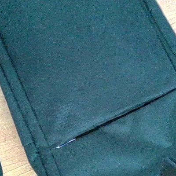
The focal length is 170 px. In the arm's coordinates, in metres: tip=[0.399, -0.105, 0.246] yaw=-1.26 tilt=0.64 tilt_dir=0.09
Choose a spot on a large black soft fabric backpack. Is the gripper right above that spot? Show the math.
Large black soft fabric backpack: pixel (89, 88)
Going straight down, the gripper lands at: (62, 150)
Error right in the picture ~ 0.038 m
Error up in the picture ~ 0.093 m
Picture right, in the arm's axes = (cos(yaw), sin(yaw)) = (cos(-1.26), sin(-1.26)) = (0.306, -0.952)
Picture up, in the arm's axes = (-sin(yaw), cos(yaw)) = (0.952, 0.306)
Move = error right * picture right + error up * picture up = 0.038 * (0.306, -0.952) + 0.093 * (0.952, 0.306) = (0.100, -0.008) m
New position = tip + move = (0.399, -0.105) + (0.100, -0.008) = (0.499, -0.113) m
Distance to move = sqrt(0.100**2 + (-0.008)**2) = 0.100 m
Lined up (within 0.02 m)? 0.100 >= 0.02, so no
